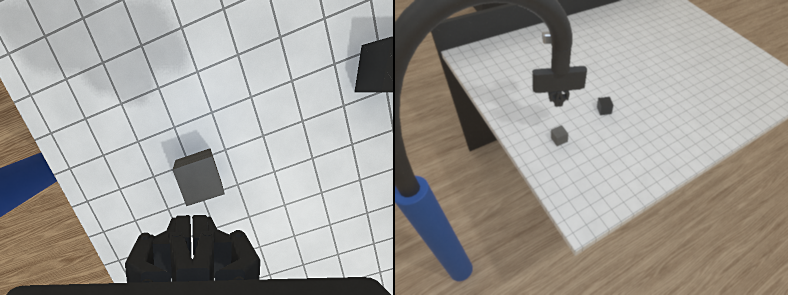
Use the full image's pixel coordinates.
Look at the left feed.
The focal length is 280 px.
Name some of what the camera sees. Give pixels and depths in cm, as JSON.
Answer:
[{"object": "cube", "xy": [198, 177], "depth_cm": 26.6}]

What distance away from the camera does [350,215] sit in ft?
1.03

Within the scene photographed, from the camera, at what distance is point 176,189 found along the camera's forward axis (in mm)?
310

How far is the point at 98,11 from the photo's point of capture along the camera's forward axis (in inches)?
10.93

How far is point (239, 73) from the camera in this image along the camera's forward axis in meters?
0.29

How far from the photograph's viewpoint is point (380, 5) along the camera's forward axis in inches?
10.90

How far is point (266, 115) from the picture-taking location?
29.5 cm

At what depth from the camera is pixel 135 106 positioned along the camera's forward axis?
293 millimetres

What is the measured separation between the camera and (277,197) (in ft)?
1.02

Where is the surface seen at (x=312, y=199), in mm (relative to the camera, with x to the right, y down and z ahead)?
(130, 60, 312)

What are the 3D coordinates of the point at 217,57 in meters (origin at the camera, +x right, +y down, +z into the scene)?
(0.020, -0.086, 0.285)
